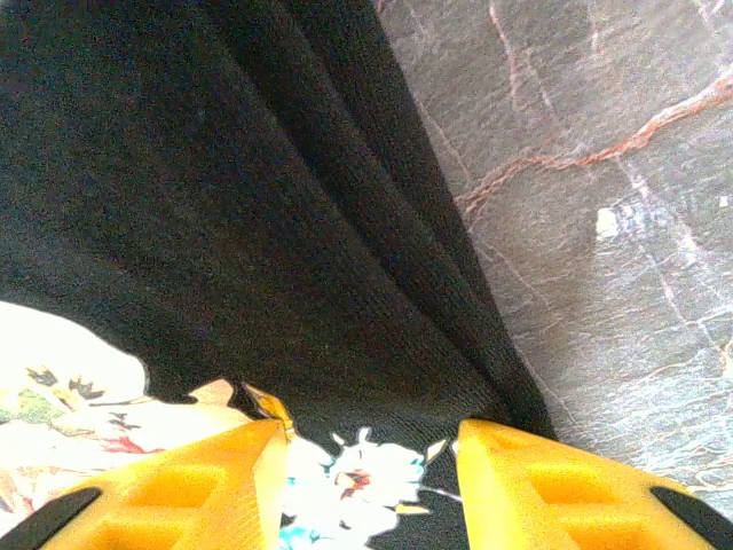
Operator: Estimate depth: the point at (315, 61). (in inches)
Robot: 2.6 in
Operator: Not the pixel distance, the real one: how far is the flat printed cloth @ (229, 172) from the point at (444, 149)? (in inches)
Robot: 1.4 in
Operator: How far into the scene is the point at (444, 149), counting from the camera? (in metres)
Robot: 0.075 m
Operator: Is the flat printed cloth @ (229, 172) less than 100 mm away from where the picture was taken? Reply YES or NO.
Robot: YES
